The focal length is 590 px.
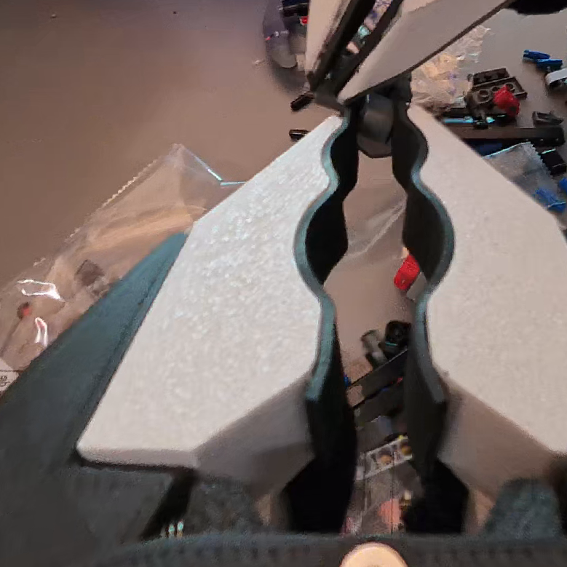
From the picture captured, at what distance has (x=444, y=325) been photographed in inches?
3.05

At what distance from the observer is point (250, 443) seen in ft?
0.234

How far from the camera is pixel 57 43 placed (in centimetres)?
39.4

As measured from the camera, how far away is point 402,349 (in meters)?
0.252

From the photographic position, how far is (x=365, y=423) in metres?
0.235

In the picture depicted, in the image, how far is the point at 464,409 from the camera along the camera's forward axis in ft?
0.226

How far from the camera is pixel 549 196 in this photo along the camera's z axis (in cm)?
27.0
